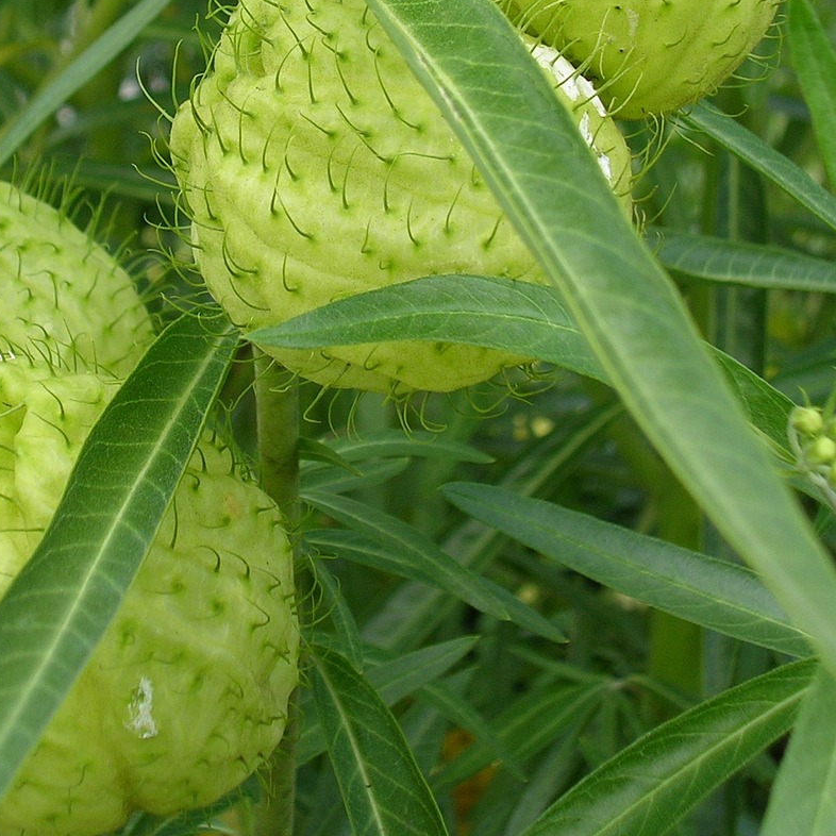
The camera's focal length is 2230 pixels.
How far does the camera sit from the pale green seed pod at (346, 179)? No need to be exact.
=> Its depth is about 30 centimetres.
how far past the green leaf at (490, 327) is the light green leaf at (636, 567), depth-wise
No need to be exact.
=> The gap is 6 centimetres.
How do the surface at (283, 157) and the surface at (574, 169) compare, which is closer to the camera?
=> Going with the surface at (574, 169).
Judging from the image, how far is the green leaf at (490, 327) from the light green leaf at (636, 567)? No need to be exact.
=> Roughly 8 centimetres in a straight line.
Who's closer to the camera, the surface at (584, 537) or the surface at (303, 256)?
=> Pretty sure it's the surface at (303, 256).
What is the true 3D distance from the surface at (574, 169) to the surface at (303, 256)? No need to be exact.
=> Close to 5 centimetres.
Give me the direct distance from the surface at (283, 157) to the pale green seed pod at (346, 179). No need to be exact.
=> It comes to 1 centimetre.
